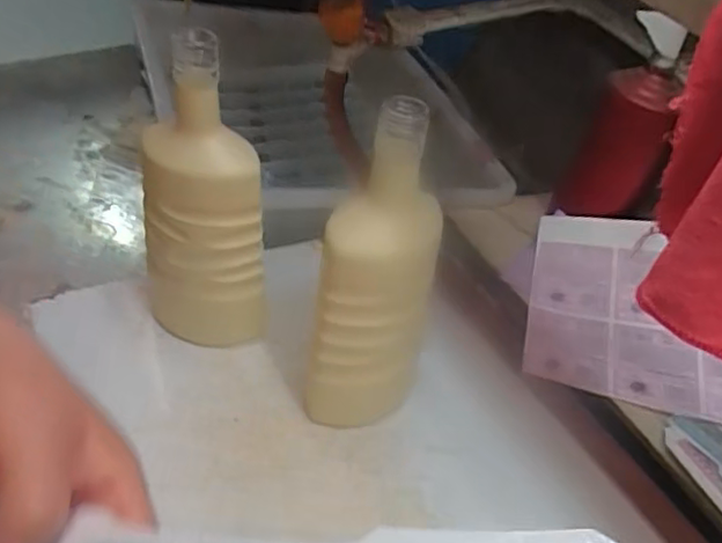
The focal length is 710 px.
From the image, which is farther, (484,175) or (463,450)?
(484,175)

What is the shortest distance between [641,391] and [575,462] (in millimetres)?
100

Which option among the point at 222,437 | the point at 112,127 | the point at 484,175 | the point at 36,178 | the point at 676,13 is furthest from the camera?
the point at 112,127

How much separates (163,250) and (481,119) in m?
0.495

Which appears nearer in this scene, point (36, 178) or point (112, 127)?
point (36, 178)

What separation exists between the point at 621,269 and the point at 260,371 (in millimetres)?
355

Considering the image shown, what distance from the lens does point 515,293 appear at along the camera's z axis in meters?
0.675

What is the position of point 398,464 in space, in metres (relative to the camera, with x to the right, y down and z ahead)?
(0.028, 0.144, 0.527)

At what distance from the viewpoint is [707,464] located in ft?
1.761

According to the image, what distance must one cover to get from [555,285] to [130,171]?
0.572 m

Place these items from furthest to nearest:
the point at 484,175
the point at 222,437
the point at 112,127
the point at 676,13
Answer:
the point at 112,127 → the point at 484,175 → the point at 222,437 → the point at 676,13

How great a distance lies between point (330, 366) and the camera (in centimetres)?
51.2

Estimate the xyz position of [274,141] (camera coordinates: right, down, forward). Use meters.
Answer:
(-0.105, -0.157, 0.858)

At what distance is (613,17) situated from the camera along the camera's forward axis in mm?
724

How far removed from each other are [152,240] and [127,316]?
0.087 meters

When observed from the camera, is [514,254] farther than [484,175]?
No

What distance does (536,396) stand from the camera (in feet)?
1.907

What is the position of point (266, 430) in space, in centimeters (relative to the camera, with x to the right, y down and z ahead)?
(-7.2, 12.1, 54.1)

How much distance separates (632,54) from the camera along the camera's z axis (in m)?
0.725

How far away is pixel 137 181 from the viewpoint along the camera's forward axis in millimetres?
927

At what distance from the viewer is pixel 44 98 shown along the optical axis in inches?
41.77

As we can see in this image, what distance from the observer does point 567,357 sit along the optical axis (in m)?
0.612

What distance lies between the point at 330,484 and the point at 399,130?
0.260 meters
